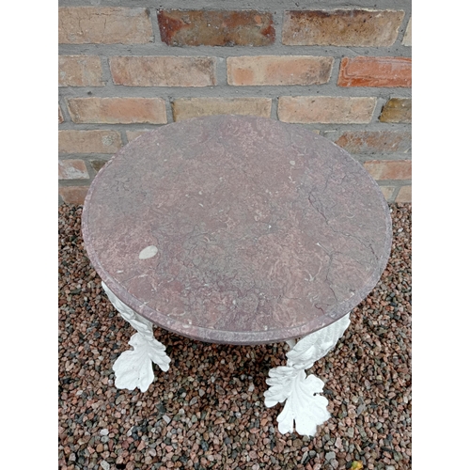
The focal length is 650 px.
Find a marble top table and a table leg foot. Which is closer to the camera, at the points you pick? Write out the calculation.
Marble top table: pixel (237, 231), depth ≈ 98.6 cm
Table leg foot: pixel (302, 383), depth ≈ 115.6 cm
Depths: 98.6 < 115.6
Closer to the camera: marble top table
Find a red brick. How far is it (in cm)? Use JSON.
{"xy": [341, 27], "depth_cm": 117.0}
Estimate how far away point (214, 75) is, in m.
1.233
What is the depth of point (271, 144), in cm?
109.7
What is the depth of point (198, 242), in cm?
97.4
